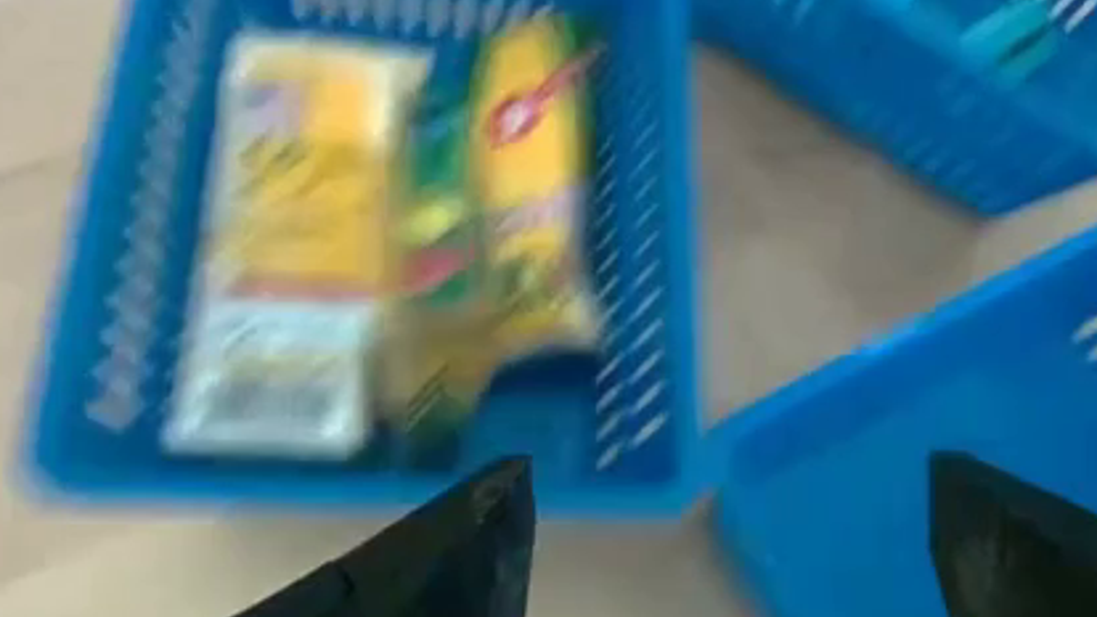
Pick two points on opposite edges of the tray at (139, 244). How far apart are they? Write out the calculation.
True size ≈ 11.5 cm
Edge pixels: (91, 169), (692, 185)
Size in pixels = √((692 − 91)² + (185 − 169)²) = 601 px
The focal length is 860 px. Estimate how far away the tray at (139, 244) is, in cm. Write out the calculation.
Depth = focal length × true size / size in pixels = 860 × 11.5 / 601 = 16.5 cm
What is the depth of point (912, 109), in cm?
24.2
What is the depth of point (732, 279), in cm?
24.5
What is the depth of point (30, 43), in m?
0.22
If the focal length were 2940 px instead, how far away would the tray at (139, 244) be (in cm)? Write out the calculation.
Depth = focal length × true size / size in pixels = 2940 × 11.5 / 601 = 56.3 cm
